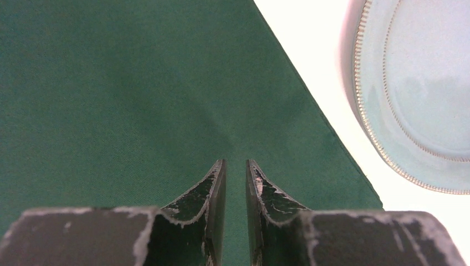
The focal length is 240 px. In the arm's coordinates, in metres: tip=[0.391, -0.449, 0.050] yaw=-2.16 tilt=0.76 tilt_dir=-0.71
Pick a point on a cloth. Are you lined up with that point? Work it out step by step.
Cloth: pixel (152, 87)
Going straight down, the gripper lands at: (232, 155)
Error right in the image ≈ -0.053 m
Error up in the image ≈ 0.049 m
Image right, in the arm's axes = (cos(yaw), sin(yaw)) = (cos(-2.16), sin(-2.16)) = (-0.556, -0.831)
Image up, in the arm's axes = (-sin(yaw), cos(yaw)) = (0.831, -0.556)
Move = error right × image right + error up × image up = -0.053 × (-0.556, -0.831) + 0.049 × (0.831, -0.556) = (0.070, 0.017) m
New position = tip + move = (0.391, -0.449) + (0.070, 0.017) = (0.461, -0.432) m
Distance to move = √(0.070² + 0.017²) = 0.072 m
Lined up (within 0.02 m)? 0.072 ≥ 0.02, so no
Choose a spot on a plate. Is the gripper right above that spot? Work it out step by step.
Plate: pixel (412, 44)
Going straight down, the gripper lands at: (232, 155)
Error right in the image ≈ 0.131 m
Error up in the image ≈ 0.078 m
Image right, in the arm's axes = (cos(yaw), sin(yaw)) = (cos(-2.16), sin(-2.16)) = (-0.556, -0.831)
Image up, in the arm's axes = (-sin(yaw), cos(yaw)) = (0.831, -0.556)
Move = error right × image right + error up × image up = 0.131 × (-0.556, -0.831) + 0.078 × (0.831, -0.556) = (-0.008, -0.152) m
New position = tip + move = (0.391, -0.449) + (-0.008, -0.152) = (0.383, -0.601) m
Distance to move = √((-0.008)² + (-0.152)²) = 0.152 m
Lined up (within 0.02 m)? 0.152 ≥ 0.02, so no
